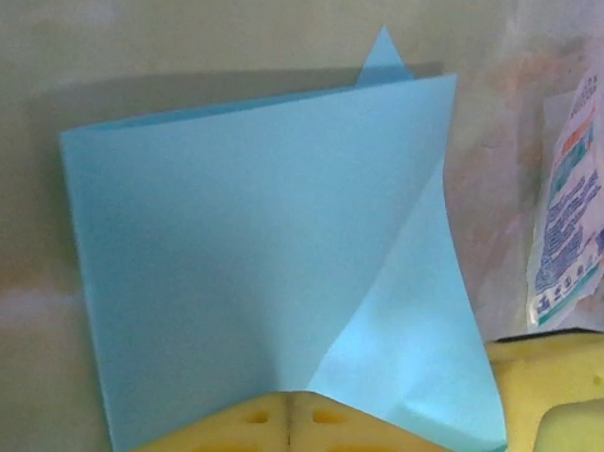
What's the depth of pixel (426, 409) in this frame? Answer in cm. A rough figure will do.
Close to 13 cm.
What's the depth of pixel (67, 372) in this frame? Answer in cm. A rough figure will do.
Close to 6 cm.
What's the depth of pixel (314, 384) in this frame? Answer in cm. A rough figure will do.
Close to 10 cm.
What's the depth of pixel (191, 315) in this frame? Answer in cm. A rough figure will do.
Close to 7 cm.
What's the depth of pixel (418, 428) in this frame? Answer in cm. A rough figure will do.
Close to 12 cm.
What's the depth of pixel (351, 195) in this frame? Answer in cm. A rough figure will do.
Close to 10 cm.
